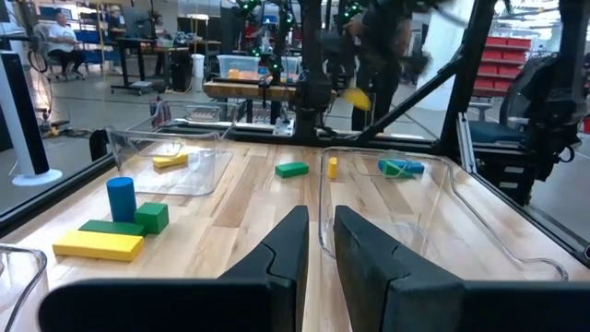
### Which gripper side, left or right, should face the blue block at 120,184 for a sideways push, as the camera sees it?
left

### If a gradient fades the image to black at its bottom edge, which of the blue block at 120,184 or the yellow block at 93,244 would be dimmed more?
the yellow block

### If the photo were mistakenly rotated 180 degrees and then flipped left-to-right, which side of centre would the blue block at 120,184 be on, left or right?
left

